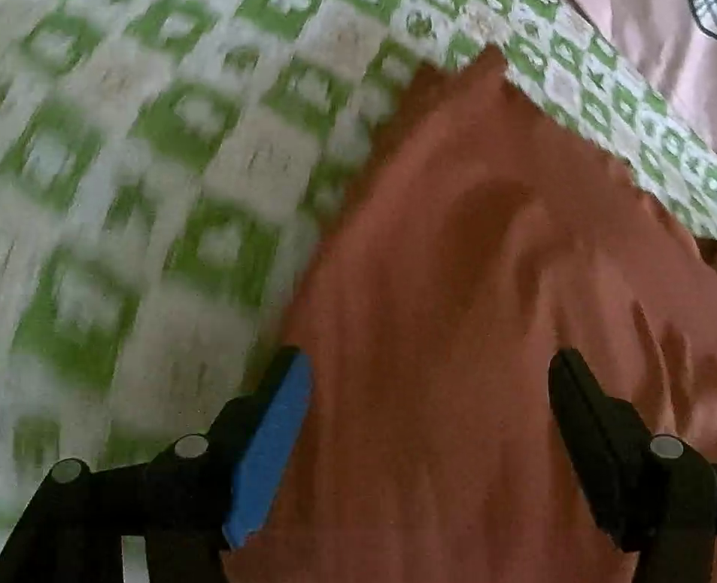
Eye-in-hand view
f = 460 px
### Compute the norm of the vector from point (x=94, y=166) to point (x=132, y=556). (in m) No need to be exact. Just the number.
0.13

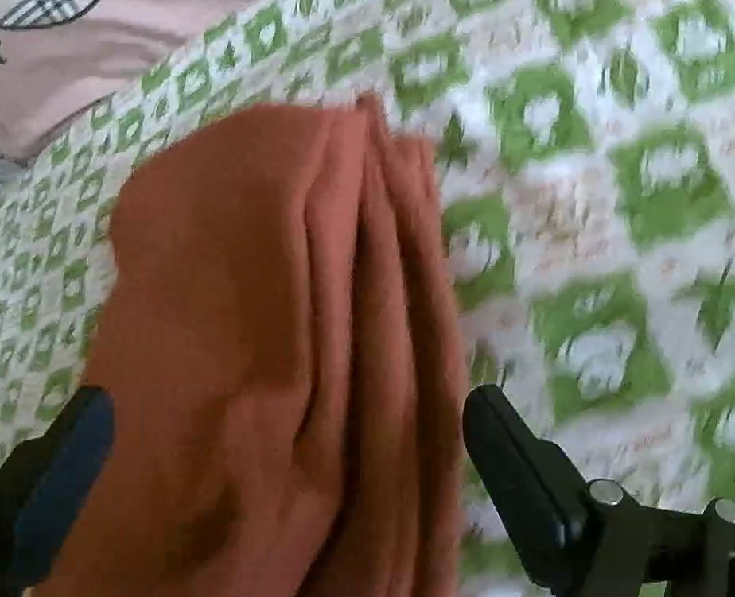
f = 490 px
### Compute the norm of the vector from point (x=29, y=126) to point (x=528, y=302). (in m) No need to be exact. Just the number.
0.55

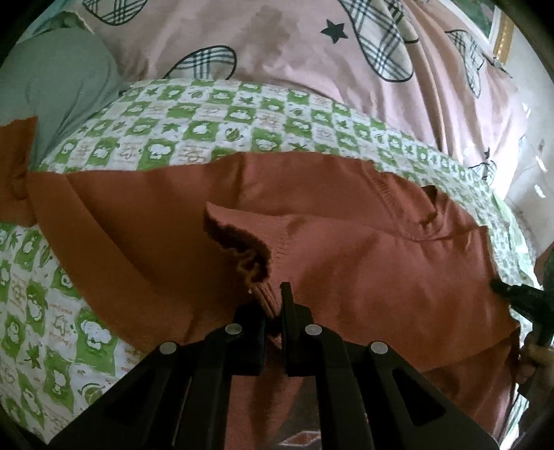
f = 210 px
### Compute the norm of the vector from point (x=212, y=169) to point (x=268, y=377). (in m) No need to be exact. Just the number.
0.18

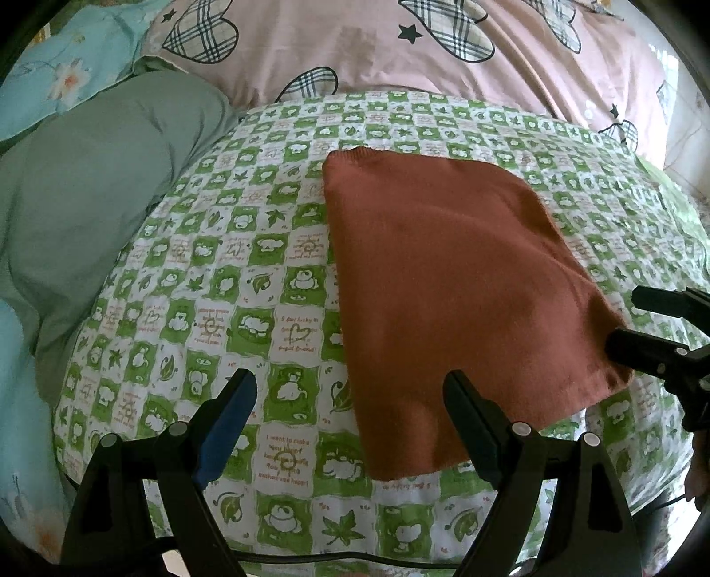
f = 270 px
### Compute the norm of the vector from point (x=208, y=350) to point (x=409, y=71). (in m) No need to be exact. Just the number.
0.56

